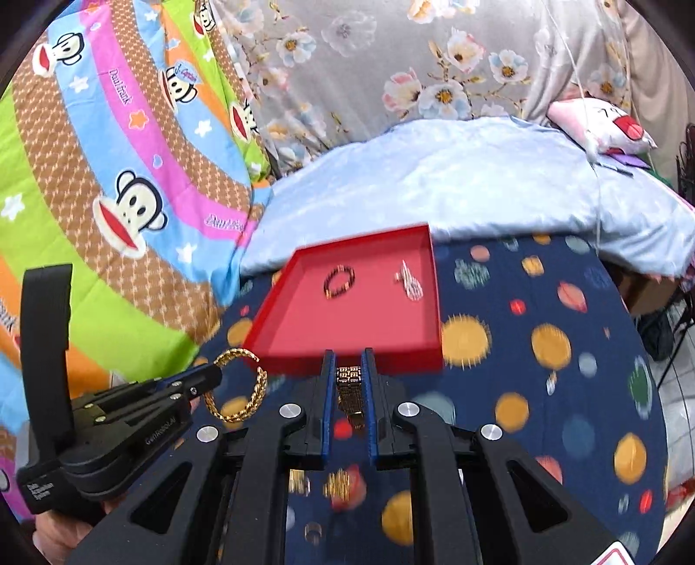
Looking at this photo, what's the depth of the spot at pixel x=493, y=373? A rough figure will do. 0.24 m
How distant is the spot at pixel x=468, y=329 from the spot at pixel x=358, y=156? A rough figure will do. 0.86 m
Which object lies further away from the lens, the spot at pixel x=358, y=156 or the spot at pixel x=451, y=373? the spot at pixel x=358, y=156
In three-dimensional space, how far apart are the spot at pixel x=451, y=373 and the spot at pixel x=374, y=417? A rough figure will do. 0.21 m
Is the spot at pixel x=468, y=329 nearer the camera than the spot at pixel x=162, y=425, or is it the reverse? the spot at pixel x=162, y=425
Please give distance of the spot at pixel x=183, y=286 from the spot at pixel x=162, y=425. A rough figure will do. 0.50 m
